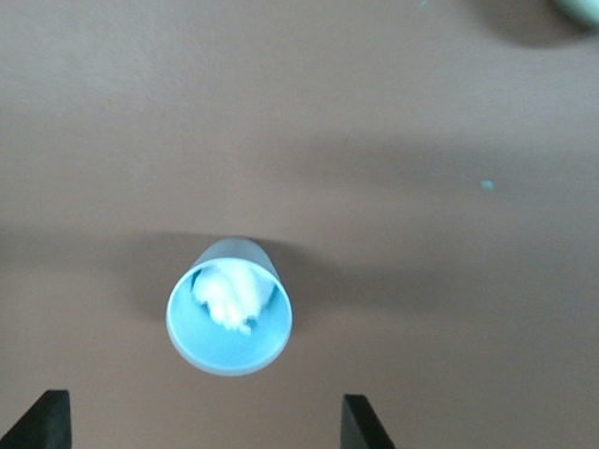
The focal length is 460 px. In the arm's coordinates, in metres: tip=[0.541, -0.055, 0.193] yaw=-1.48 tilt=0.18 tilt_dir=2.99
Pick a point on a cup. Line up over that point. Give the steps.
Cup: pixel (216, 349)
Spot straight below the gripper: (230, 273)
Gap right in the picture ≈ -0.009 m
Gap up in the picture ≈ -0.044 m
Picture right, in the arm's axes = (cos(yaw), sin(yaw)) = (cos(-1.48), sin(-1.48)) = (0.091, -0.996)
Picture up, in the arm's axes = (-sin(yaw), cos(yaw)) = (0.996, 0.091)
Move = gap right · picture right + gap up · picture up = -0.009 · (0.091, -0.996) + (-0.044) · (0.996, 0.091) = (-0.045, 0.005) m
New position = tip + move = (0.541, -0.055) + (-0.045, 0.005) = (0.496, -0.050) m
Length of the move = √((-0.045)² + 0.005²) = 0.045 m
Lined up before the move (within 0.02 m)? 0.045 ≥ 0.02, so no
